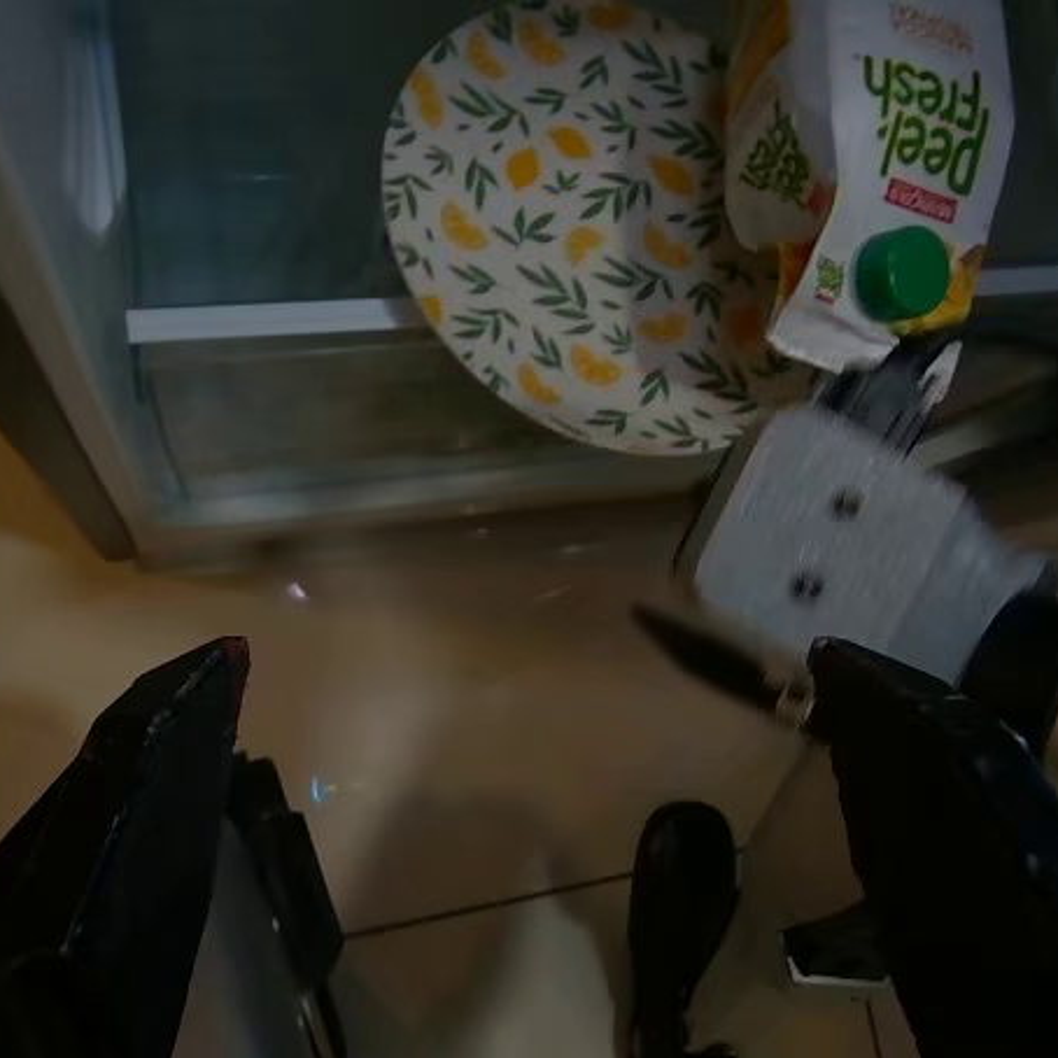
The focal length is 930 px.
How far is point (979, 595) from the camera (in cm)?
17.8
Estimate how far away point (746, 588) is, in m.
0.173
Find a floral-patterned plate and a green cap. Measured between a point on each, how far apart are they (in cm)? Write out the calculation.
Floral-patterned plate: at (565, 245), depth ≈ 26.9 cm
Green cap: at (903, 278), depth ≈ 22.3 cm
Difference across the image ≈ 8.0 cm
Depth difference = 26.9 − 22.3 = 4.6 cm
Straight-line distance = √(difference across the image² + depth difference²) = √(8.0² + 4.6²) = 9.2 cm
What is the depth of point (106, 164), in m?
0.247
